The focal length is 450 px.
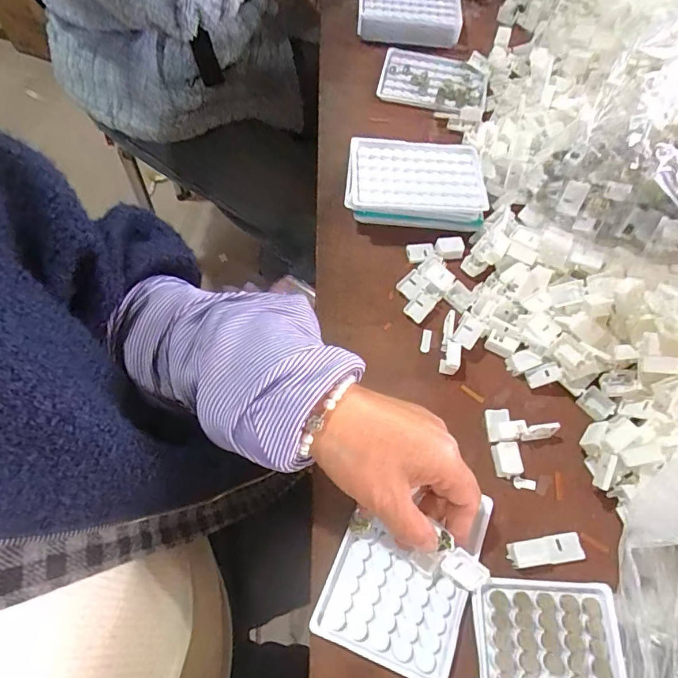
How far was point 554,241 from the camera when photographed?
38.6 cm

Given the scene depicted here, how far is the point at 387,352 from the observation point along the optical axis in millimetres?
395

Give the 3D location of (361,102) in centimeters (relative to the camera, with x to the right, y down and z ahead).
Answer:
(3.0, -28.6, 56.7)

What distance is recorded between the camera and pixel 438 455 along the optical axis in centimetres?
25.8

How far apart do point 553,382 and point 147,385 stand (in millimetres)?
323

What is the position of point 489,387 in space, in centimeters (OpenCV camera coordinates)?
(13.1, 4.3, 38.0)

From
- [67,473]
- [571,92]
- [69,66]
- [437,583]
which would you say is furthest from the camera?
[69,66]

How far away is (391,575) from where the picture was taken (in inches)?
11.95

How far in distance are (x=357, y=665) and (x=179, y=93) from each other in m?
0.797

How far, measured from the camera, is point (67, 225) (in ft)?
0.921

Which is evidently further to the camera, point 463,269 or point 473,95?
point 473,95

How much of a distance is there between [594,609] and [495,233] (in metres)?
0.322

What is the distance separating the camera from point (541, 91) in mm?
530

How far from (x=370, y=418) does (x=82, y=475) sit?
0.506ft

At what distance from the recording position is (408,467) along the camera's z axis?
254 mm

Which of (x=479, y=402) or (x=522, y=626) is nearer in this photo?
(x=522, y=626)

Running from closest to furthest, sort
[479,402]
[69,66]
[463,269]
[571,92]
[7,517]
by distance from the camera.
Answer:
[7,517]
[479,402]
[463,269]
[571,92]
[69,66]

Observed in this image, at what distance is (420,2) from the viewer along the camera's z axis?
61.4 cm

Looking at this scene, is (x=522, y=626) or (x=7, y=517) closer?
(x=7, y=517)

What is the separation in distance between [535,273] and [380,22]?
1.417ft

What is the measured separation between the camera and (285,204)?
0.803 meters

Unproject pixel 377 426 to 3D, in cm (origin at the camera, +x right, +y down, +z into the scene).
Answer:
(2.3, 5.1, 25.6)

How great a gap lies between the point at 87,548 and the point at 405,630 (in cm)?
20.5
